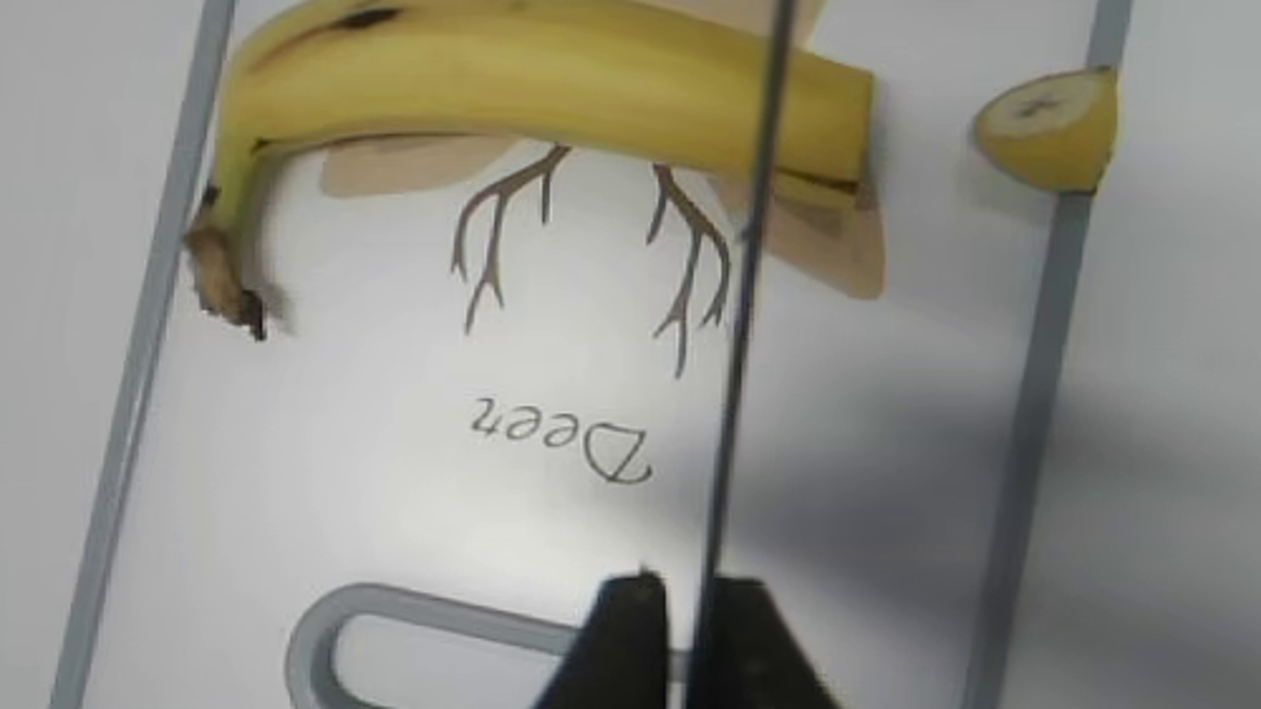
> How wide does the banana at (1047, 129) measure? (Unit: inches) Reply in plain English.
The physical width of the banana at (1047, 129) comes out to 1.2 in.
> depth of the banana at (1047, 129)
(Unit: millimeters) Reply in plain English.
The banana at (1047, 129) appears at a camera distance of 270 mm.
